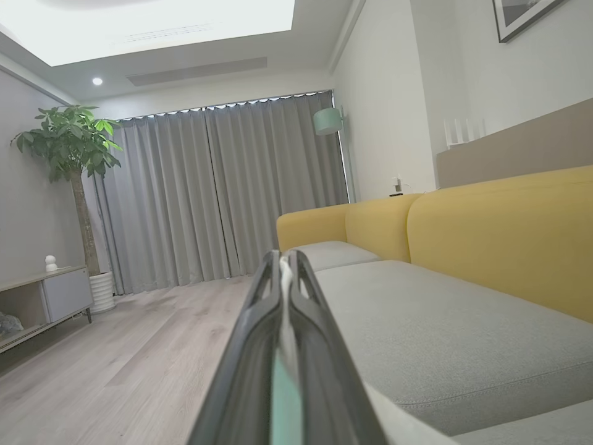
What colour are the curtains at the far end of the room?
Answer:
The curtains are grey.
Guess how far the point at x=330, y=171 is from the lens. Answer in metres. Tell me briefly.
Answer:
3.71 m, roughly.
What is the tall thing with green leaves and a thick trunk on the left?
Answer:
It is a potted plant that looks like a small tree.
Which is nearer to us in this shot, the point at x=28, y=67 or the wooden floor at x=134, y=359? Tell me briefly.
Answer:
The wooden floor at x=134, y=359 is closer.
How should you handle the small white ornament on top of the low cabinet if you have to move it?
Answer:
Grip it gently around its body, lift it straight up and set it down softly, as it may be fragile.
